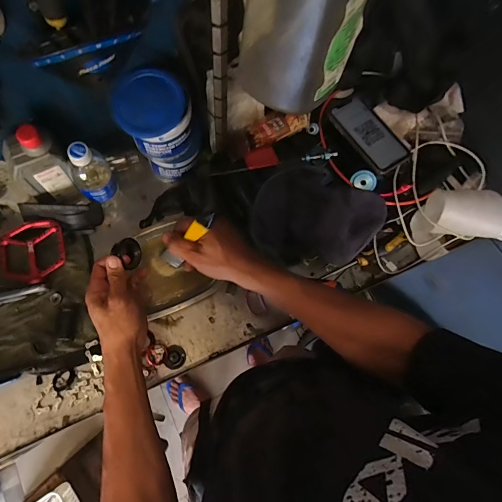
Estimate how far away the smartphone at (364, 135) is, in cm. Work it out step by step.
Edges: (342, 105), (396, 165)
Real size parallel to the image plane ≈ 14.0 cm
Apparent size = √((396 − 342)² + (165 − 105)²) = 81 px
Focal length ≈ 330 px
Distance from the camera = focal length × real size / apparent size = 330 × 14.0 / 81 = 57.0 cm
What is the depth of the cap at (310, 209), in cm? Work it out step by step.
Edges: (249, 215), (386, 215)
Real size parallel to the image plane ≈ 22.5 cm
Apparent size = 386 − 249 = 137 px
Distance from the camera = focal length × real size / apparent size = 330 × 22.5 / 137 = 54.2 cm
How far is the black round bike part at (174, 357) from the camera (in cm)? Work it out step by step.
Edges: (174, 344), (174, 369)
Real size parallel to the image plane ≈ 4.2 cm
Apparent size = 369 − 344 = 25 px
Distance from the camera = focal length × real size / apparent size = 330 × 4.2 / 25 = 55.4 cm
